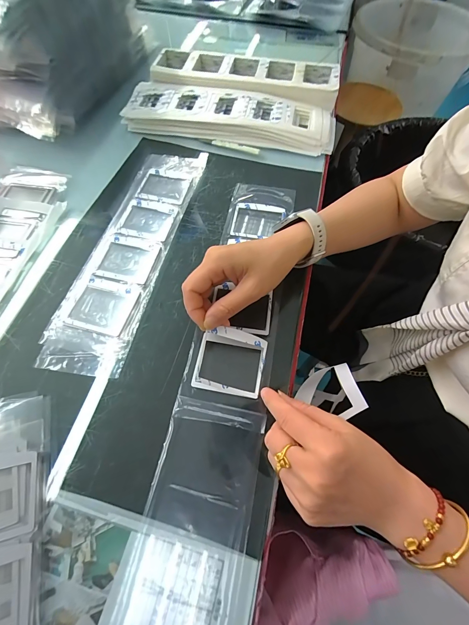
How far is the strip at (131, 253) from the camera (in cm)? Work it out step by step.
Edges: (165, 155), (73, 374)
Real span ≈ 29.7 cm
Apparent span = √((165 - 73)² + (374 - 155)²) = 238 px
Focal length ≈ 290 px
Distance = focal length · real span / apparent span = 290 · 29.7 / 238 = 36.2 cm
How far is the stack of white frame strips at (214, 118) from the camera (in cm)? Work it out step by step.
Edges: (125, 104), (334, 132)
Real span ≈ 33.8 cm
Apparent span = √((334 - 125)² + (132 - 104)²) = 211 px
Distance = focal length · real span / apparent span = 290 · 33.8 / 211 = 46.5 cm
